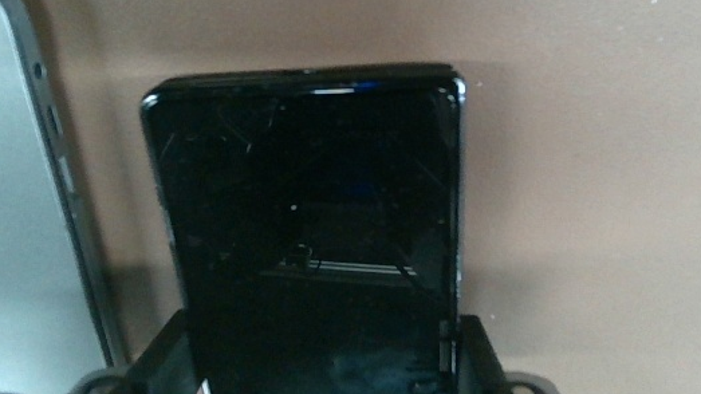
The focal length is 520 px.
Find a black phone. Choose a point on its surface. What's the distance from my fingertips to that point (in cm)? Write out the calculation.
Where the fingertips would meet: pixel (332, 333), depth ≈ 16.4 cm
Black phone: pixel (307, 182), depth ≈ 11.7 cm
Ahead = object depth - fingertip depth = 11.7 - 16.4 = -4.7 cm
Right of the fingertips ≈ -0.2 cm
Down from the fingertips ≈ -5.1 cm
Distance = sqrt(ahead^2 + right^2 + down^2) = sqrt((-4.7)^2 + (-0.2)^2 + (-5.1)^2) = 6.9 cm
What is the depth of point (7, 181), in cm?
11.6
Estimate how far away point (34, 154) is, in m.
0.114
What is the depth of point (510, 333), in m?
0.149
